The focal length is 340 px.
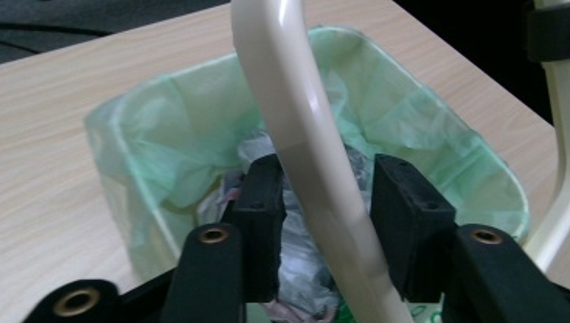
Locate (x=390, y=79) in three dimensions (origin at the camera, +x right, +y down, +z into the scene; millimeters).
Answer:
(64, -49, 201)

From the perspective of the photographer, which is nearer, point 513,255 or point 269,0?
point 513,255

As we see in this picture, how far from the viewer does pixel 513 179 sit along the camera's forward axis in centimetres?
16.2

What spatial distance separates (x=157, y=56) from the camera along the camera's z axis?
1.245ft

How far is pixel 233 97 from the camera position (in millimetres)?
201

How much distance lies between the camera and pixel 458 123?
0.178m

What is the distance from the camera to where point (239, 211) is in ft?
0.228

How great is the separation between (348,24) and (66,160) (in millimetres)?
375

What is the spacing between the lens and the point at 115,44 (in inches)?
15.01

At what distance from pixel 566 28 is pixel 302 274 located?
6.53 inches

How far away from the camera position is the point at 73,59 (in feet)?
1.181

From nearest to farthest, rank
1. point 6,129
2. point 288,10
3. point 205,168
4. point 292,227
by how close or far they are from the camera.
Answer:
point 288,10
point 292,227
point 205,168
point 6,129

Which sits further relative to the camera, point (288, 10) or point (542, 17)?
point (542, 17)

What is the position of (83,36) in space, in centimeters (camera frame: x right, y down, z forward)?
(-74.2, -46.0, 126.2)

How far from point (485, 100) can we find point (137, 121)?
417 millimetres

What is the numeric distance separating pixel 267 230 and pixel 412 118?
15.2 centimetres

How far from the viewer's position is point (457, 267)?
0.064m

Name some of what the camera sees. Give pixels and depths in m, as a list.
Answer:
- thin green bag (163,135): 0.172 m
- tube (305,135): 0.078 m
